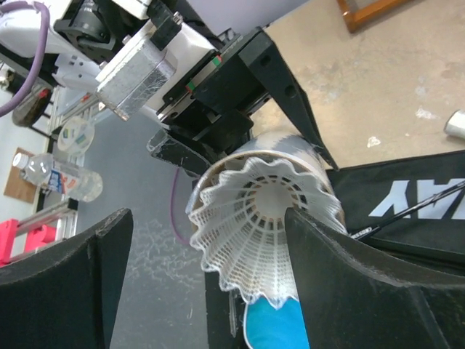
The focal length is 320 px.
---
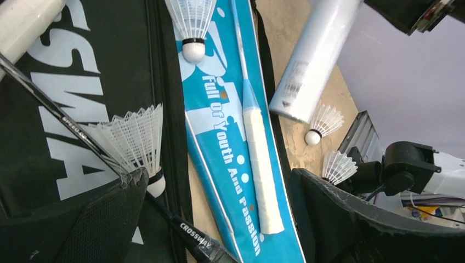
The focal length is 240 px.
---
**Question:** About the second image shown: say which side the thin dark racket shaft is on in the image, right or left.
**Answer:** left

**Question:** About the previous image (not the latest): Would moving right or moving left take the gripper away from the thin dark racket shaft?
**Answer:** left

